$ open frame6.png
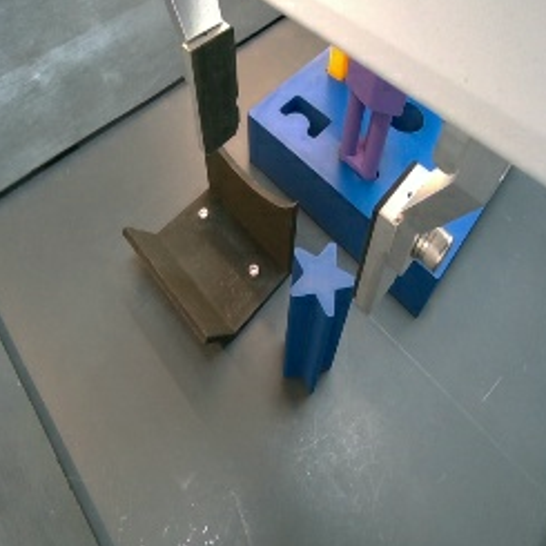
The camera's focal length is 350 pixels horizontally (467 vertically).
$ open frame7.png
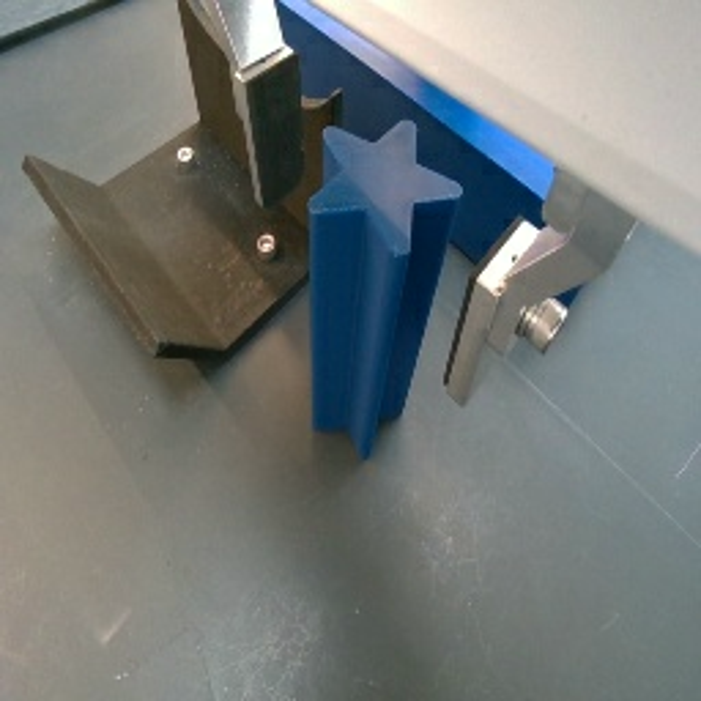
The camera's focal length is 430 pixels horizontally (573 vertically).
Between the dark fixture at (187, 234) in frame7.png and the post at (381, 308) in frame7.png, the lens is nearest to the post.
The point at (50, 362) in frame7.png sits 8 inches from the camera.
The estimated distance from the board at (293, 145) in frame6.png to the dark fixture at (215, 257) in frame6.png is 5 inches.
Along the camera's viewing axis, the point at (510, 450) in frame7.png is 8 inches out.
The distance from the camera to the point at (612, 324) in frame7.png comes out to 9 inches.
